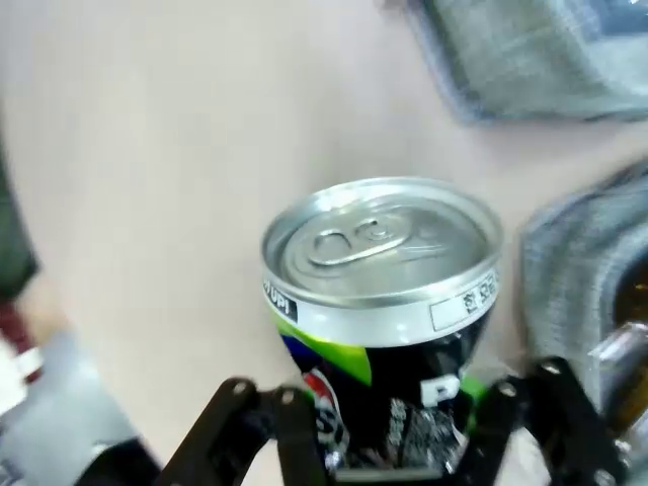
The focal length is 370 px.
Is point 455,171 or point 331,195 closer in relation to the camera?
point 331,195

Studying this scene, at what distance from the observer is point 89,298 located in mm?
249

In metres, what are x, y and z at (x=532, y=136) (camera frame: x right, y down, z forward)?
(0.118, -0.064, 0.179)

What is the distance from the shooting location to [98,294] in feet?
0.806

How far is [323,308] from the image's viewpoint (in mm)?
98

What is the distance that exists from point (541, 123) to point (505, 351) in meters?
0.150

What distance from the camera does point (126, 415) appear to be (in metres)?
0.287

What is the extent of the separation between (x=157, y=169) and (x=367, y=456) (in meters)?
0.196

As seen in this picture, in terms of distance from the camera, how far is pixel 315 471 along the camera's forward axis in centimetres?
7.6

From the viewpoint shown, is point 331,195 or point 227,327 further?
point 227,327

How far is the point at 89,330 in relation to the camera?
25.9 cm

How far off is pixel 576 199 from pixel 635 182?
0.136 feet

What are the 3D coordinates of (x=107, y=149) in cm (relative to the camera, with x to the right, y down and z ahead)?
(-14.4, -6.6, 20.9)

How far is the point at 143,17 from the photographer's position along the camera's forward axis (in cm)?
17.8

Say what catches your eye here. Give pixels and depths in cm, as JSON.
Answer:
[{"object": "black silver-topped can", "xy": [390, 305], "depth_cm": 9.2}]

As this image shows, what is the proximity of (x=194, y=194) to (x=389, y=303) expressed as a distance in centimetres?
16.0

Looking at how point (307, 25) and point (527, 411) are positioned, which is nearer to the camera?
point (527, 411)

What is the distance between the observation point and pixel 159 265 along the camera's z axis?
23.1 centimetres
